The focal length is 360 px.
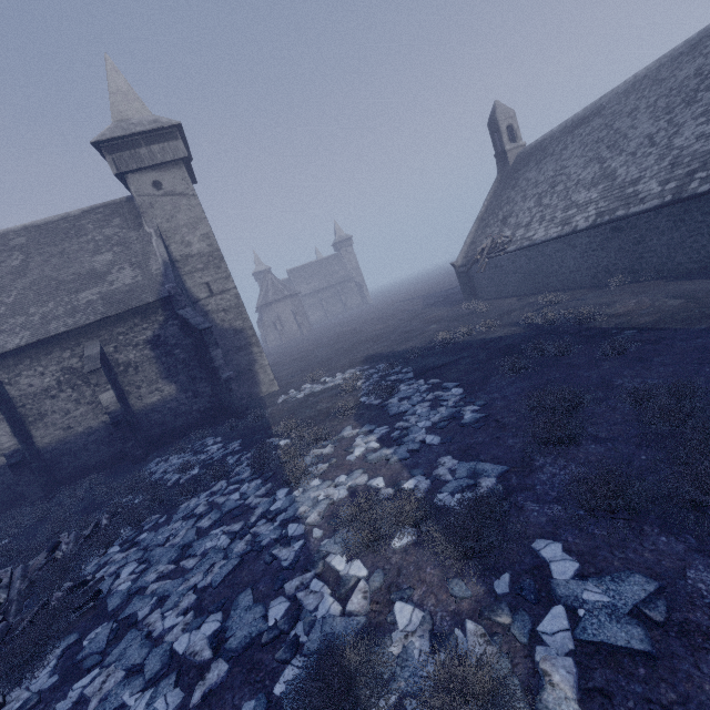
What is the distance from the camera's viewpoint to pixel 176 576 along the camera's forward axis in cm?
696

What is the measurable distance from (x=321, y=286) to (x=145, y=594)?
72595 mm

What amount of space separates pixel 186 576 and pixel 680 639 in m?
7.23

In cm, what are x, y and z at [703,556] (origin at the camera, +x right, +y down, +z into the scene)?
(374, 216, 381)

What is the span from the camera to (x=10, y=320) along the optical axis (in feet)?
54.4

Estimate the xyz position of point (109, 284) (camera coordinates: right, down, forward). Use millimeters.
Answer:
(-12221, -3504, 17656)

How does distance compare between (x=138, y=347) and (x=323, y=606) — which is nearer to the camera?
(x=323, y=606)

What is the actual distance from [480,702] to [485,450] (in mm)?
4598

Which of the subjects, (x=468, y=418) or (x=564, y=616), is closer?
(x=564, y=616)

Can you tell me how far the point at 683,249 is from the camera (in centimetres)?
1366

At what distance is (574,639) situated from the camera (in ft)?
11.4

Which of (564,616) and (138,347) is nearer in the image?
(564,616)

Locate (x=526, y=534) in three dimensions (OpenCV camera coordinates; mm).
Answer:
(2373, 2480, 4914)

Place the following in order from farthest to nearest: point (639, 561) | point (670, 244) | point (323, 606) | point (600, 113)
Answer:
point (600, 113)
point (670, 244)
point (323, 606)
point (639, 561)

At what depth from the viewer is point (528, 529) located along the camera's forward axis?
497 cm

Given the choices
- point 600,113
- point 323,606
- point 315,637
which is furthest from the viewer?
point 600,113

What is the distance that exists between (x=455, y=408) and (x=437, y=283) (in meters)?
55.8

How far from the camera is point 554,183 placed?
2053cm

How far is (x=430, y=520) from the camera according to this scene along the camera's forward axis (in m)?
5.72

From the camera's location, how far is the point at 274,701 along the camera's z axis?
399 cm

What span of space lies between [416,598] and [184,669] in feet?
10.9

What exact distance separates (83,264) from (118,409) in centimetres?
784

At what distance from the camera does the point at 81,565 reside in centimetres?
862
